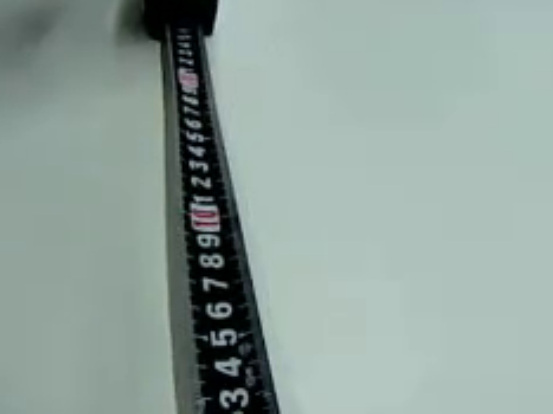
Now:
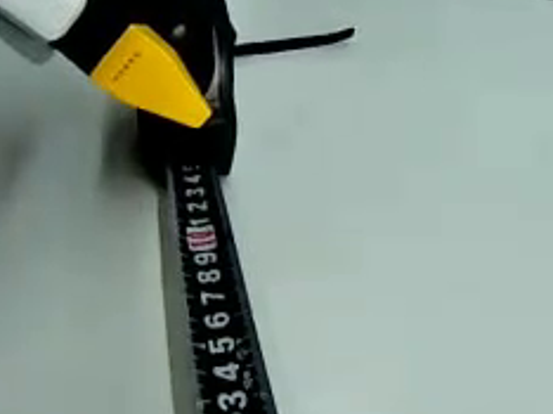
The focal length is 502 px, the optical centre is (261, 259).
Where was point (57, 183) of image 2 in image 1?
[75, 43]
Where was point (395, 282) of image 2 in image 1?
[326, 104]
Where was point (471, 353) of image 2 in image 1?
[380, 152]
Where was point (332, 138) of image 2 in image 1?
[295, 16]
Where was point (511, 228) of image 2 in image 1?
[435, 82]
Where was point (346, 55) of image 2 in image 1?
out of view
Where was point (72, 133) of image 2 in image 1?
[88, 13]
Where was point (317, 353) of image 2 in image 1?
[257, 140]
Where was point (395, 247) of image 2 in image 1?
[331, 84]
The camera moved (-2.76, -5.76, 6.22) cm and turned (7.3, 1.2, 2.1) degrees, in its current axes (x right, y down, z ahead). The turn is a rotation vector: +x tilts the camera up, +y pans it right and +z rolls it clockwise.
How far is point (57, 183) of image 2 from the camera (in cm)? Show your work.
In image 1: (75, 43)
Lens distortion: too large to triangulate
Depth ~ 23.0 cm
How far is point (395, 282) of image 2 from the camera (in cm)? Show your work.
In image 1: (326, 104)
Lens distortion: too large to triangulate
Depth ~ 19.3 cm
